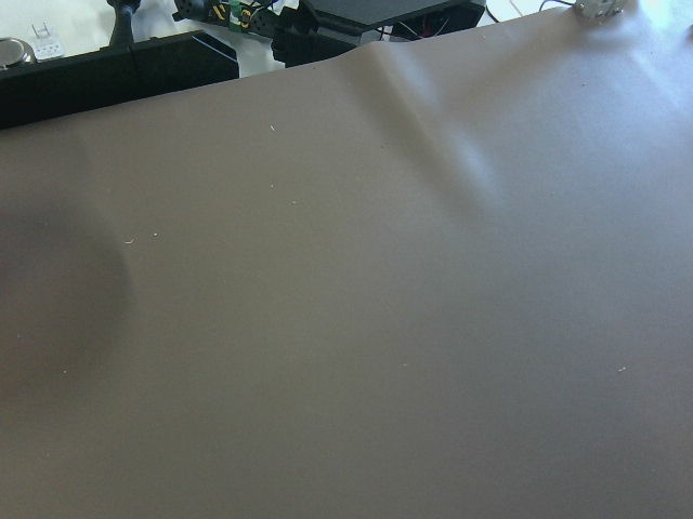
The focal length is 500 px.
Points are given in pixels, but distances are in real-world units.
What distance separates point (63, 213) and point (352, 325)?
281 millimetres

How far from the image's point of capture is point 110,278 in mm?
436

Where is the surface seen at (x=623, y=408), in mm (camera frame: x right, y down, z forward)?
(250, 132, 455)

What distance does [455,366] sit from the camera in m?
0.45

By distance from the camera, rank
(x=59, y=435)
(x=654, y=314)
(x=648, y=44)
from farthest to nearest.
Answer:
(x=648, y=44), (x=654, y=314), (x=59, y=435)

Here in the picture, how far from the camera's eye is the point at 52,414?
382mm

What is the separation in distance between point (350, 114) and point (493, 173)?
0.559 feet

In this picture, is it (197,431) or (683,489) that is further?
(683,489)

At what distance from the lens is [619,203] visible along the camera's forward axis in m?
0.56

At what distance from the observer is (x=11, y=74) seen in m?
0.46

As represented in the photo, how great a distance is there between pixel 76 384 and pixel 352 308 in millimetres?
232

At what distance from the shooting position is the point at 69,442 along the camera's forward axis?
1.234ft

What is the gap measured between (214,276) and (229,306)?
0.104 feet

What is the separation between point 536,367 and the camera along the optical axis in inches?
18.08

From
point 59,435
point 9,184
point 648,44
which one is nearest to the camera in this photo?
point 59,435

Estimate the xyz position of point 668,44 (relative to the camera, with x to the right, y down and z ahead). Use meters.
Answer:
(0.452, -0.307, 0.703)

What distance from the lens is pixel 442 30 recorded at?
70.4 centimetres

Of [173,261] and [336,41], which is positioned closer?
[173,261]

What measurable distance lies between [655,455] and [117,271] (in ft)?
1.63

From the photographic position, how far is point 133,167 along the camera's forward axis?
48.7 cm

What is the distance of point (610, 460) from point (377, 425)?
8.08 inches

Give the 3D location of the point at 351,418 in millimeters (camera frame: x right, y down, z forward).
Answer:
(4, 129, 414)

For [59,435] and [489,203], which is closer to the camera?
[59,435]
